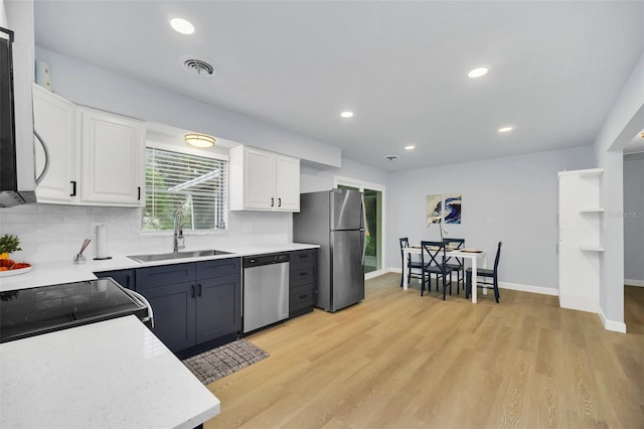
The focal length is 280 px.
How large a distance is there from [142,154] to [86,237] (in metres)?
0.88

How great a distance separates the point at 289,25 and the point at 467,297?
458cm

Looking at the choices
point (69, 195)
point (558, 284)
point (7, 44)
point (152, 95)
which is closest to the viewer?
point (7, 44)

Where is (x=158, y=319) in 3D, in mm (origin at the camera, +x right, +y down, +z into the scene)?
(-1384, 890, 2391)

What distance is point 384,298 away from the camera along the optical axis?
4.63 meters

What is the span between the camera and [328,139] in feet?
14.2

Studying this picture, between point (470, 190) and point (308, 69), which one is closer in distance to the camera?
point (308, 69)

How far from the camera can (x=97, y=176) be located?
2.37m

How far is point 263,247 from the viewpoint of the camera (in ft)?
12.2

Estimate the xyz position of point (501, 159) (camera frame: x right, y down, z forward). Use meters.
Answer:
(3.43, -1.05, 5.39)

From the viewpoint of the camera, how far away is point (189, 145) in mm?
3295

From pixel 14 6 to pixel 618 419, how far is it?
159 inches

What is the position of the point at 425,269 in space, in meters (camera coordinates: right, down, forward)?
(1.75, 0.93, 4.80)

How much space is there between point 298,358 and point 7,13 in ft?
9.37

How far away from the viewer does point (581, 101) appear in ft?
9.66

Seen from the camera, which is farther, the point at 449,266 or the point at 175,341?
the point at 449,266

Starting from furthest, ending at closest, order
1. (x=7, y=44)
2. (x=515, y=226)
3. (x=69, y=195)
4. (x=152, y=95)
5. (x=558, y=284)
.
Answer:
1. (x=515, y=226)
2. (x=558, y=284)
3. (x=152, y=95)
4. (x=69, y=195)
5. (x=7, y=44)

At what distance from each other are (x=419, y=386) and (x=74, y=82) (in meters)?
3.67

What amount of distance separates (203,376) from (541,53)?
365cm

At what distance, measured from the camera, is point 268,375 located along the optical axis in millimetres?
2344

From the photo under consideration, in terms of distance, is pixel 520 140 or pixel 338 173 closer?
pixel 520 140

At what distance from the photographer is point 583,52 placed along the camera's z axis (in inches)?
83.9

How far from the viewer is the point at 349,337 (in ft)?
10.2
